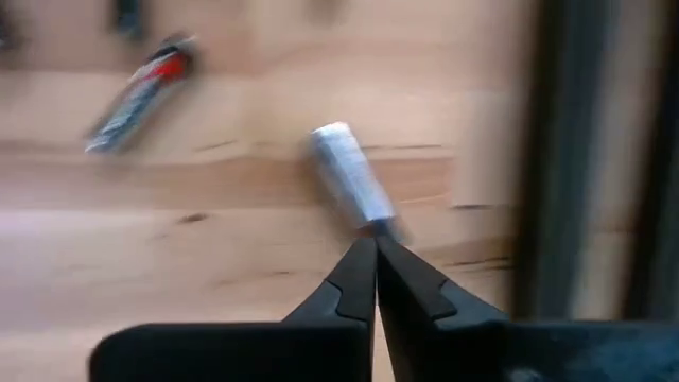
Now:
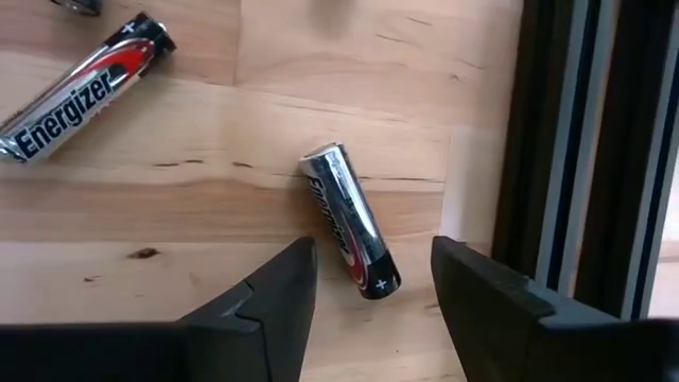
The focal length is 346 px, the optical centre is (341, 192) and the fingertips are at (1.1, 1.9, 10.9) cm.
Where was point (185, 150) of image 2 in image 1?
[218, 135]
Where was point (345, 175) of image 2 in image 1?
[346, 148]
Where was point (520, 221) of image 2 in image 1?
[536, 181]
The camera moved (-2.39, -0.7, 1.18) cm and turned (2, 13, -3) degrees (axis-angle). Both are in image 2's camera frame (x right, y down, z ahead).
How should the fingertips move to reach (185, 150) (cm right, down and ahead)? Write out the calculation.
Same point in image 1: (218, 135)
Lens distortion: small
Without the rotation = (218, 135) rotated by (-2, -13, 3) degrees = (124, 132)
Disparity in x = 124 - 185 = -61 px
Pixels from centre = 124 - 341 = -217 px
Depth = (focal length * move right - pixels from centre * move ahead) / disparity = (346 * (-2.39) - (-217) * 1.18) / (-61) = (-826.94 - (-256.06)) / (-61) = -570.88 / (-61) = 9.4 cm
Right of the camera = (x - centre x) * depth / focal length = (185 - 341) * 9.4 / 346 = -4.2 cm
Down from the camera = (y - centre y) * depth / focal length = (150 - 192) * 9.4 / 346 = -1.1 cm
From the fingertips = (right, down, depth) - fingertips = (-4.2, -1.1, 9.4) - (1.1, 1.9, 10.9) = (-5.3, -3.0, -1.5) cm
Between the fingers? no
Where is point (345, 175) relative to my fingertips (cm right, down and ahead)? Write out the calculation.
Same point in image 1: (346, 148)
Lens distortion: small
Without the rotation = (346, 148) rotated by (-2, -13, 3) degrees = (269, 158)
Disparity in x = 269 - 345 = -76 px
Pixels from centre = 269 - 341 = -72 px
Depth = (focal length * move right - pixels from centre * move ahead) / disparity = (346 * (-2.39) - (-72) * 1.18) / (-76) = (-826.94 - (-84.96)) / (-76) = -741.98 / (-76) = 9.8 cm
Right of the camera = (x - centre x) * depth / focal length = (345 - 341) * 9.8 / 346 = 0.1 cm
Down from the camera = (y - centre y) * depth / focal length = (175 - 192) * 9.8 / 346 = -0.5 cm
From the fingertips = (right, down, depth) - fingertips = (0.1, -0.5, 9.8) - (1.1, 1.9, 10.9) = (-1.0, -2.4, -1.1) cm
Between the fingers? no
